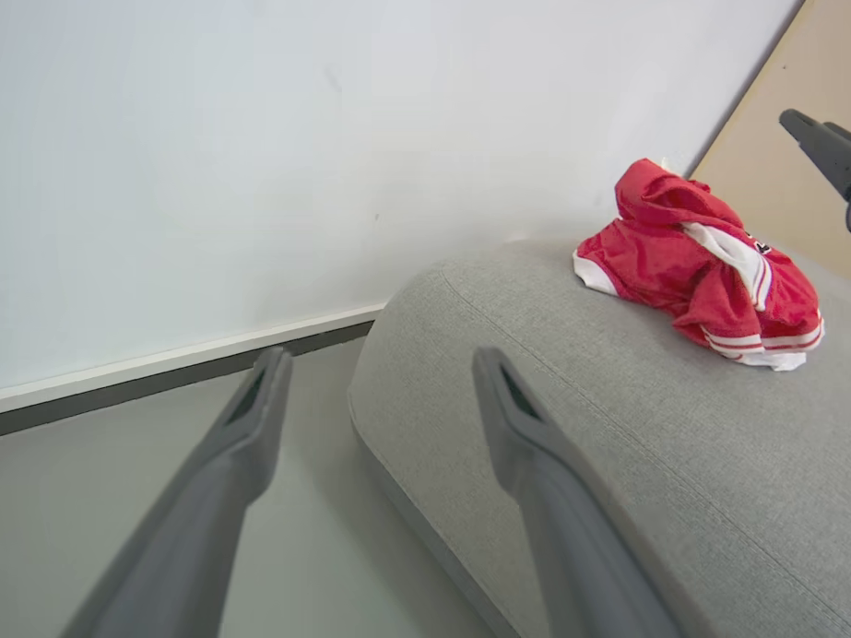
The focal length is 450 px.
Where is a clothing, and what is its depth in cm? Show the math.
Pixel: (694, 269)
Endpoints: (679, 332), (739, 218)
Span in the image = √((739 − 679)² + (332 − 218)²) = 129 px
Real span ≈ 11.5 cm
Depth = focal length × real span / span in the image = 450 × 11.5 / 129 = 40.1 cm
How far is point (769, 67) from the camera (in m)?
1.16
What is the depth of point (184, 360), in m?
0.63
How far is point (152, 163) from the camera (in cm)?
45.2
